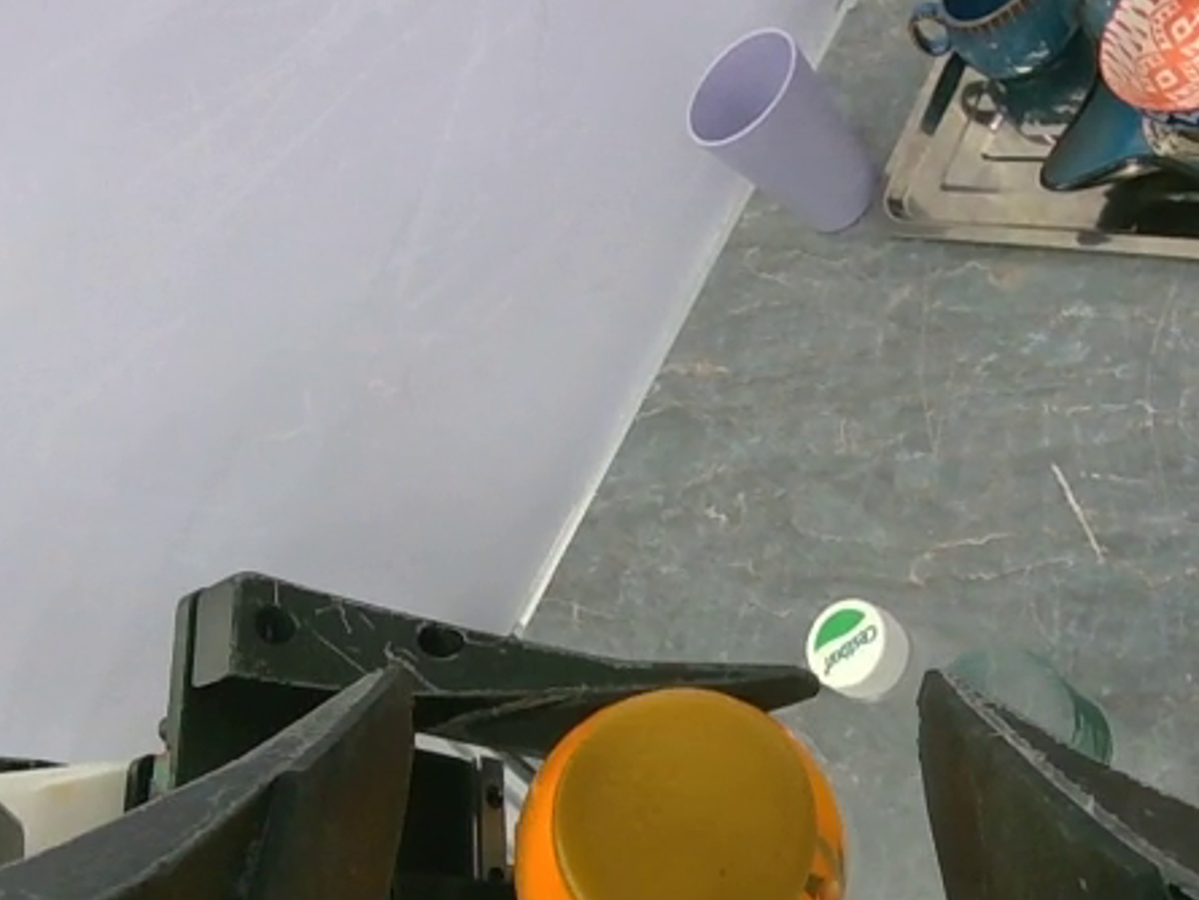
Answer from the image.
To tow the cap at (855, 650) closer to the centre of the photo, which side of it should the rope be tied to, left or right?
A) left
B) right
A
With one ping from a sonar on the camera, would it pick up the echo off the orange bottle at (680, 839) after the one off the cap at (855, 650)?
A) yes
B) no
B
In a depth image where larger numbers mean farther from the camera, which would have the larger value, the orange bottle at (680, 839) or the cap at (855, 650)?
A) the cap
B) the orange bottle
A
